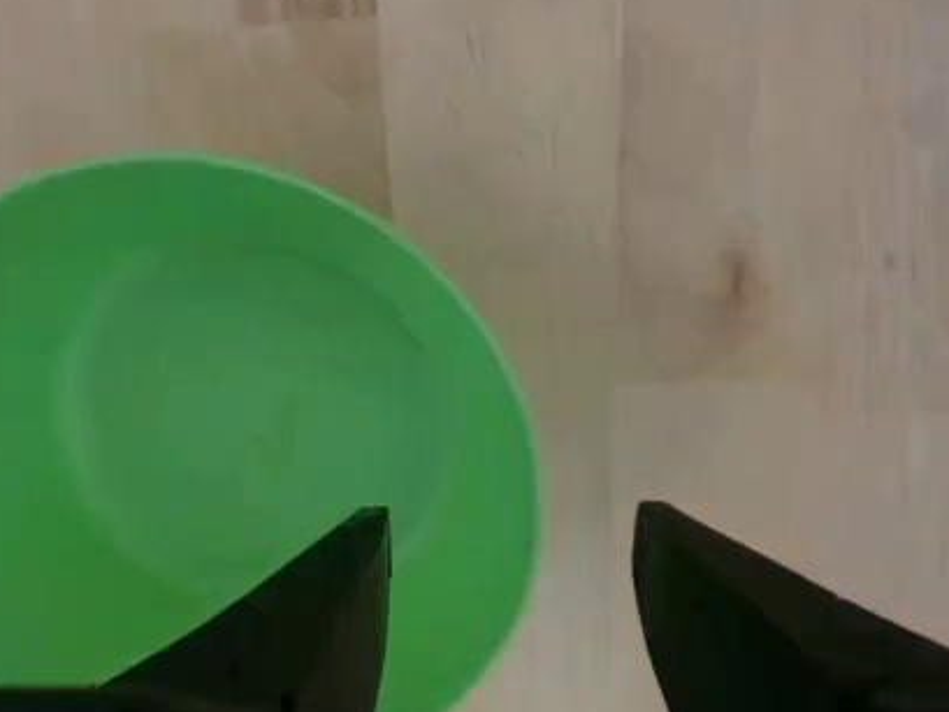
Is the lone green mini bowl at (191, 439) beyond where the jaws end up after a 0.03 meters advance along their pointing direction? yes
Which way is the lone green mini bowl at (191, 439), left or right of the gripper jaws? left
